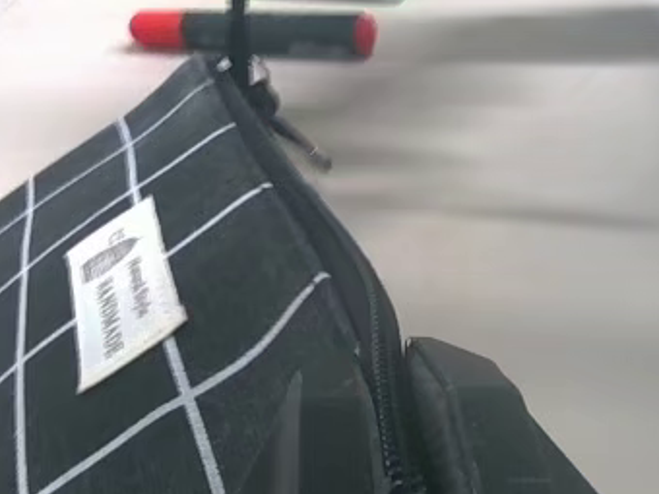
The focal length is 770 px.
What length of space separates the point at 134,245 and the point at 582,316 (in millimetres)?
120

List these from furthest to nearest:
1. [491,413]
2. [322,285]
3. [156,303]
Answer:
[156,303], [322,285], [491,413]

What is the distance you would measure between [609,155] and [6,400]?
0.693 feet

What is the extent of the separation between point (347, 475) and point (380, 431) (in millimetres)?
20

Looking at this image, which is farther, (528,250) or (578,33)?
(578,33)

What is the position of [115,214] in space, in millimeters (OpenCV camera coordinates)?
(-54, -8, 195)

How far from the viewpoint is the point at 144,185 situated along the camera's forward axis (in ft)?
0.645

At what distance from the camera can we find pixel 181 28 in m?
0.369

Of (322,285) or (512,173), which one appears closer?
(322,285)

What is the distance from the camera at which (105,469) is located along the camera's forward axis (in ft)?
0.441

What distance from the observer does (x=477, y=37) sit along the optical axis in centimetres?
36.6

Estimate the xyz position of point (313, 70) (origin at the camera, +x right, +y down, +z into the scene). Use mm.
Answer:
(-7, -79, 358)

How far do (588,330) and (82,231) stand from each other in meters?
0.136

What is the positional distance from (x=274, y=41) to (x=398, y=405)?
0.942ft

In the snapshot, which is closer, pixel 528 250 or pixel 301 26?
pixel 528 250

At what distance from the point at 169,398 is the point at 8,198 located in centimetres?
14.5

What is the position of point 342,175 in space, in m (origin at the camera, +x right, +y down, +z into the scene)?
(0.005, -0.025, 0.282)

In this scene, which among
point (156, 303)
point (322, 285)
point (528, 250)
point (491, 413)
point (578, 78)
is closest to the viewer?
point (491, 413)

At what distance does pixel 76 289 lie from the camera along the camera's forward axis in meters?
0.182

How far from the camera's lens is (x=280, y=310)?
5.02 inches

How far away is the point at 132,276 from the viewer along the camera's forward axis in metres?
0.170

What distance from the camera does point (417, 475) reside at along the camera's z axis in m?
0.074

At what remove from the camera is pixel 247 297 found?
0.451 feet
